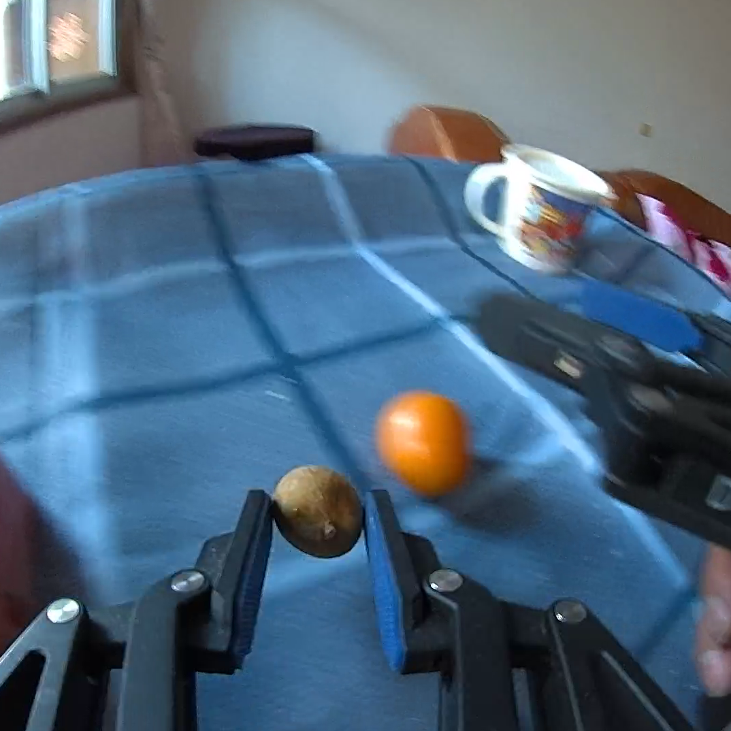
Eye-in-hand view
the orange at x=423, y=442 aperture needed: 3.7 cm.
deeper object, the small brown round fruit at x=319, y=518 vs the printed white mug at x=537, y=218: The printed white mug.
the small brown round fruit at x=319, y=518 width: 2.5 cm.
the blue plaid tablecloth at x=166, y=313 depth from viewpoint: 23.4 cm.
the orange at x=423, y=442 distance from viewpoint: 14.6 cm.
